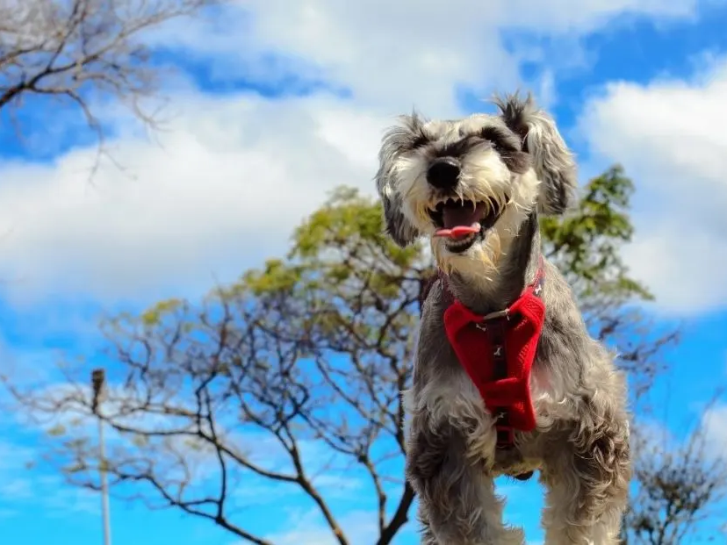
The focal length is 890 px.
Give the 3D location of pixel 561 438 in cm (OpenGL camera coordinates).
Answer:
(96, -80, -430)

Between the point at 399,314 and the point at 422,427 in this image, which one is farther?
the point at 399,314

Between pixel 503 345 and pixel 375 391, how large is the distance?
41.2 feet

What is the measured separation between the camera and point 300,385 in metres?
16.0

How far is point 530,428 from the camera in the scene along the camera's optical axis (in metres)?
4.23

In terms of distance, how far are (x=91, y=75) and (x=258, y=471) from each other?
757cm

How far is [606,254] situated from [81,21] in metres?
9.75

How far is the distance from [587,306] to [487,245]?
12.9 meters

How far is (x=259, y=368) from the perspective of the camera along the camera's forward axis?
16031 millimetres

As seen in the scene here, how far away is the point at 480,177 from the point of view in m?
3.79

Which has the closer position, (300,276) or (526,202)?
(526,202)

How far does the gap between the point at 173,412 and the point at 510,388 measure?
42.2 ft

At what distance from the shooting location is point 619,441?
167 inches

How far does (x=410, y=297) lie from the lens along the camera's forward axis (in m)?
16.7

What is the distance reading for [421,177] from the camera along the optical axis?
3.86 metres

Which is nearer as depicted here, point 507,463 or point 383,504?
point 507,463

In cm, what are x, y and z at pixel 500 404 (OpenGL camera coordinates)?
(64, -62, -418)

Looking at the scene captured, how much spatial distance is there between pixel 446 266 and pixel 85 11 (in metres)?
11.5

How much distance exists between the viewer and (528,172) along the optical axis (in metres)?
4.00

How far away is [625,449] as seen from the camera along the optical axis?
4.28 metres

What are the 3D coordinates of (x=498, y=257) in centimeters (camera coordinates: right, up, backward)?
(62, 7, -408)
